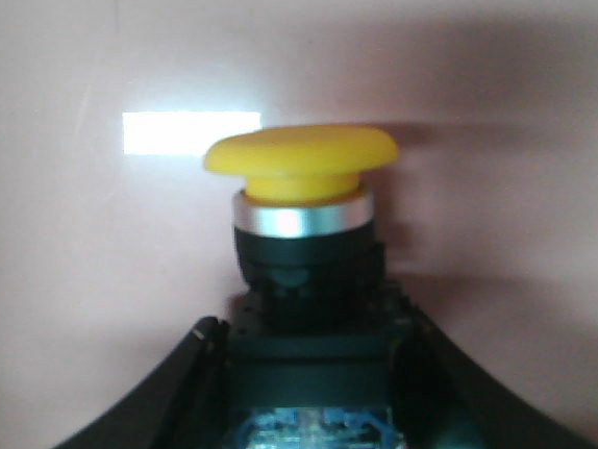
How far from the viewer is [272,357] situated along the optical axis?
9.8 centimetres

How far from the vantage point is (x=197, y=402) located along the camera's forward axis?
80mm

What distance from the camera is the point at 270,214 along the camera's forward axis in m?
0.09

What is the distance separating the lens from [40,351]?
14.7cm

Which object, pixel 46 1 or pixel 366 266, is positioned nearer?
pixel 366 266

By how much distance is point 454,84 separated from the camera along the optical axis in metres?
0.12

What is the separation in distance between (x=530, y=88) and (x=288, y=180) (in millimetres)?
68

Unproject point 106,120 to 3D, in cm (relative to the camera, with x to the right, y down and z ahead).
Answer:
(-4.9, -2.7, 13.1)

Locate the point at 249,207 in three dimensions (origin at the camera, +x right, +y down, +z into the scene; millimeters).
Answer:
(-9, -3, 95)

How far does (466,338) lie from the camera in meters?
0.13

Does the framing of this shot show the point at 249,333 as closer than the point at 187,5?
Yes

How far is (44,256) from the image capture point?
0.461 feet

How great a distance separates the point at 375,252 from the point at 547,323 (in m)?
0.06

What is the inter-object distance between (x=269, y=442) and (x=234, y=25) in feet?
0.31

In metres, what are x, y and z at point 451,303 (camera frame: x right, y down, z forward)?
(0.039, 0.020, 0.133)

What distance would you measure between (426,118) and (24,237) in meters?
0.11

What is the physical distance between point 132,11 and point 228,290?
2.90 inches

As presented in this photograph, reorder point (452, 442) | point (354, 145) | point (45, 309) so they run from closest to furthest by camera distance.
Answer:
point (452, 442) < point (354, 145) < point (45, 309)

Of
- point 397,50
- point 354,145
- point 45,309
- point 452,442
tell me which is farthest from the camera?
point 45,309

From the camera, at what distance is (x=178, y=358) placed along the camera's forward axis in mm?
90

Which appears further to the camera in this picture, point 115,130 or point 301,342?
point 115,130

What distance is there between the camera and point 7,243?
140 millimetres

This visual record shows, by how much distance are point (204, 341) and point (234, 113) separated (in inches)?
2.30
